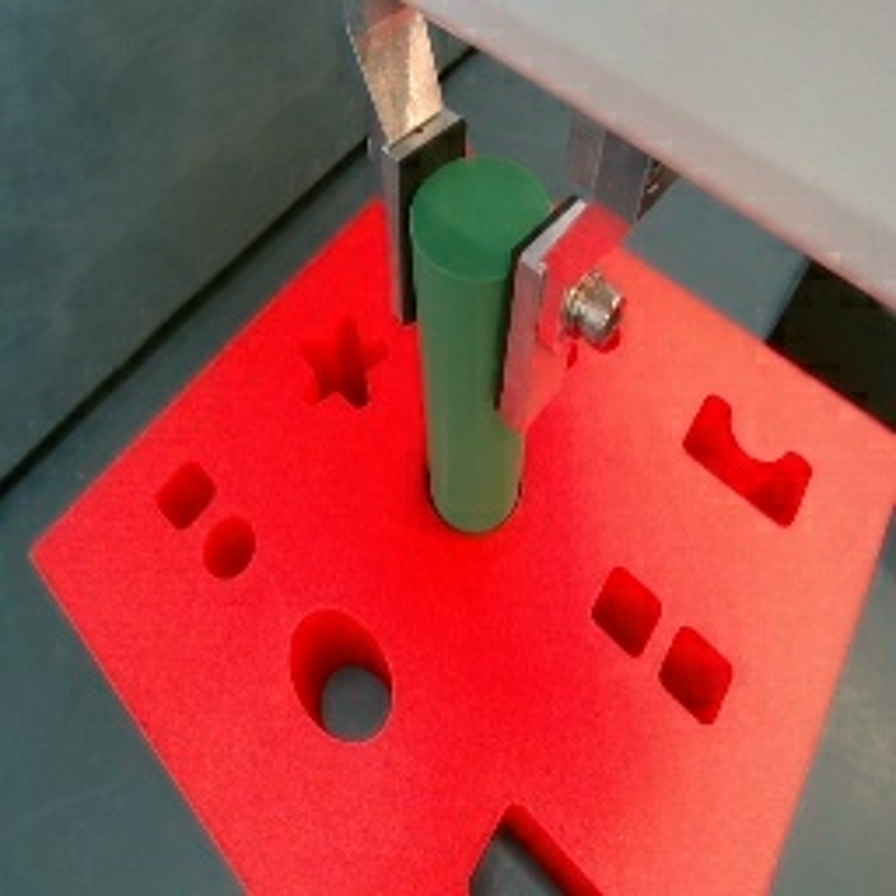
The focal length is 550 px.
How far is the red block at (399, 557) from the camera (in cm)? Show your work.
Physical size ≈ 25.1 cm
Edge pixels: (112, 465), (831, 697)
Size in the image = √((831 − 112)² + (697 − 465)²) = 756 px
Distance = focal length × physical size / size in the image = 550 × 25.1 / 756 = 18.3 cm
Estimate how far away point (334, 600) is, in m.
0.181
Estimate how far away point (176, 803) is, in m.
0.201
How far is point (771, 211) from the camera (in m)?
0.066
